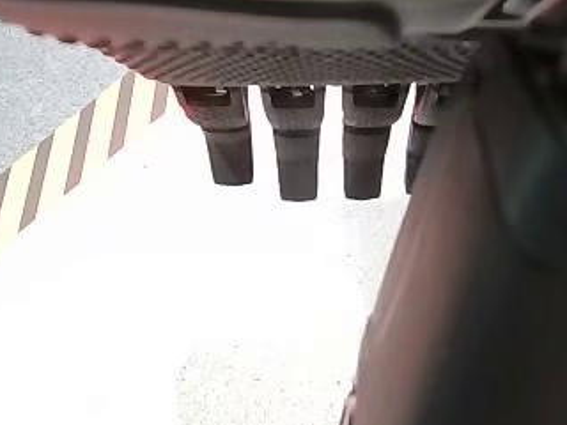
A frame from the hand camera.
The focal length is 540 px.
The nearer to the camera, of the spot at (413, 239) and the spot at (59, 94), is the spot at (413, 239).
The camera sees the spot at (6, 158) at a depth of 67.2 cm.
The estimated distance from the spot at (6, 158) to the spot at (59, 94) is 9.7 cm.
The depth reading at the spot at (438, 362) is 6.5 cm.
